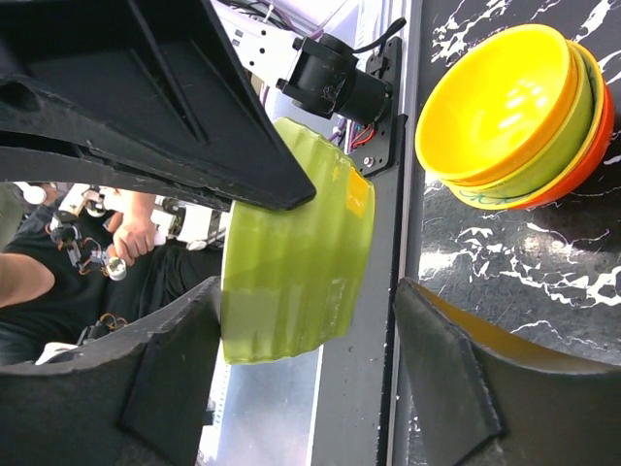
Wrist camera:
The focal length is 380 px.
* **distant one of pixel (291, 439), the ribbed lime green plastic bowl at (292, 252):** Pixel (291, 439).
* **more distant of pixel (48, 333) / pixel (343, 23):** Pixel (48, 333).
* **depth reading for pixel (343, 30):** 689 mm.
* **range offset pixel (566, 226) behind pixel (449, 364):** 191 mm.
